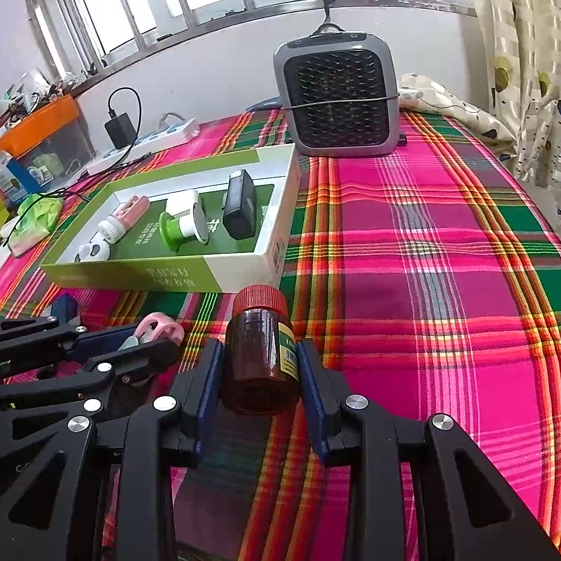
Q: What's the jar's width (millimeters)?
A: 29 millimeters
